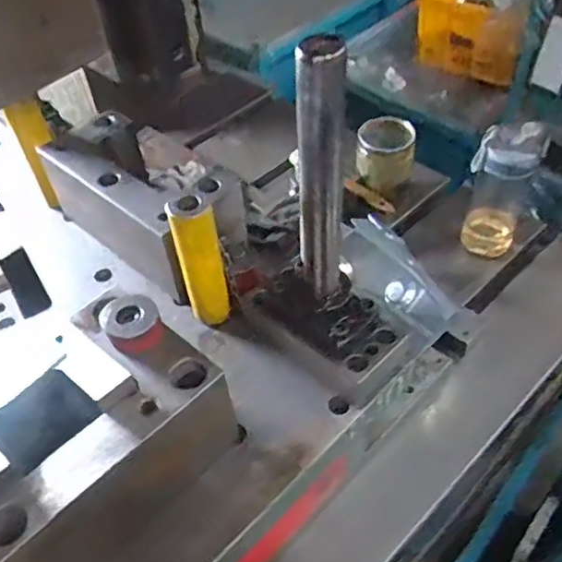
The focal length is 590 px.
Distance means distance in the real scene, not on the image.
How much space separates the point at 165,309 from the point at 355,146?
15.83 inches

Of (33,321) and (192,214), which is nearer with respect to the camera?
(192,214)

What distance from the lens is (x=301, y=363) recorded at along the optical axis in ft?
1.829

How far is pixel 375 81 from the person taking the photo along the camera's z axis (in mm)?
2484

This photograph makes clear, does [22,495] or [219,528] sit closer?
[22,495]

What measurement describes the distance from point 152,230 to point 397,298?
0.961 feet

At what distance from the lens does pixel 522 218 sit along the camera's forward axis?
861mm

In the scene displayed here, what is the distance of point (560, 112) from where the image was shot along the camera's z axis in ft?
5.692

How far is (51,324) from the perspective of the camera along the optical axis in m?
0.584

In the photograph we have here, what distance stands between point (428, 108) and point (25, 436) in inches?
74.18

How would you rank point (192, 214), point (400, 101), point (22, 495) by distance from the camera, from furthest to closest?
point (400, 101)
point (192, 214)
point (22, 495)

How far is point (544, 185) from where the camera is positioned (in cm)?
181.5

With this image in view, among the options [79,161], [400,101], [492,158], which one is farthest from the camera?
[400,101]

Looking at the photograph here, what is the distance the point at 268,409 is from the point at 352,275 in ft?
0.799

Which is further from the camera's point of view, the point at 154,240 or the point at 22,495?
the point at 154,240

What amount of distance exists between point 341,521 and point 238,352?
228mm

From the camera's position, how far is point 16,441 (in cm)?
40.8

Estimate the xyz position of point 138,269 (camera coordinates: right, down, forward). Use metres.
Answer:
(-0.157, -0.011, 0.654)

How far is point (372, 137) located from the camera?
0.860m

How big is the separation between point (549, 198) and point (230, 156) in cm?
119.2

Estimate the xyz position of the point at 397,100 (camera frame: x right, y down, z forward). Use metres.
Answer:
(0.405, -0.617, 2.157)

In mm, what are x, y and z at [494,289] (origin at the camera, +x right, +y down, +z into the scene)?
(307, 15, 853)

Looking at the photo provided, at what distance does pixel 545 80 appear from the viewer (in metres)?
1.701
